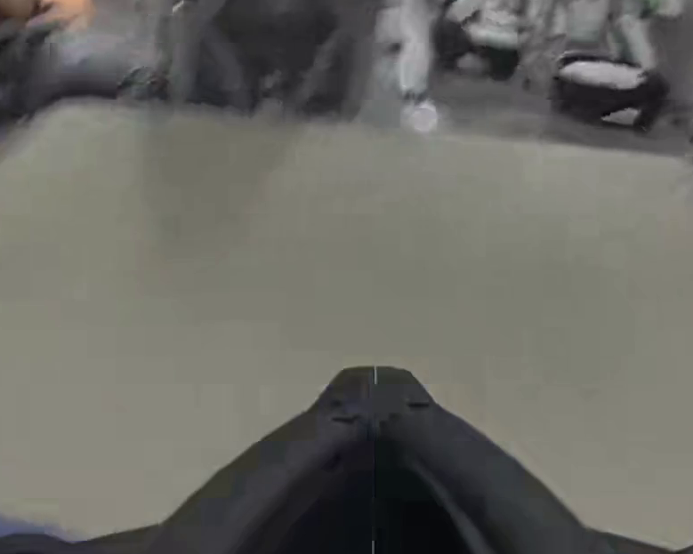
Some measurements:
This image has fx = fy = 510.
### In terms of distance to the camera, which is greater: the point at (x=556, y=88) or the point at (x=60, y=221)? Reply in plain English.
The point at (x=556, y=88) lies farther out.

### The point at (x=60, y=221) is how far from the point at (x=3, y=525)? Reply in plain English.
Looks like 0.45 m.

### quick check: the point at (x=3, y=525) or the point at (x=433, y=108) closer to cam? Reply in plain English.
The point at (x=3, y=525) is nearer.

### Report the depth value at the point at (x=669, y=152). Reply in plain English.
2.37 m, roughly.

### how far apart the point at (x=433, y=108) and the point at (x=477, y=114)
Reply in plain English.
approx 0.25 m

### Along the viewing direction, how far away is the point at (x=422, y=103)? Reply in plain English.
Depth: 2.75 m.

